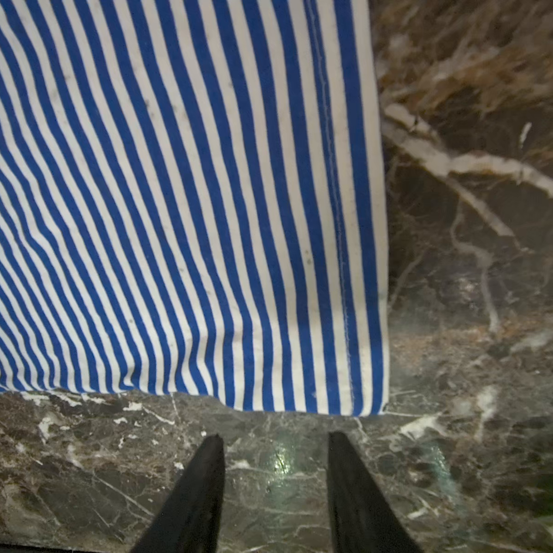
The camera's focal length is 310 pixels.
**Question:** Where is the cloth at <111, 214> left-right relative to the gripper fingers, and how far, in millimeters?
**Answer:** Left 70 millimeters.

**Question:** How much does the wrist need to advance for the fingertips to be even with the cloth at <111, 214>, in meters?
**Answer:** 0.065 meters.

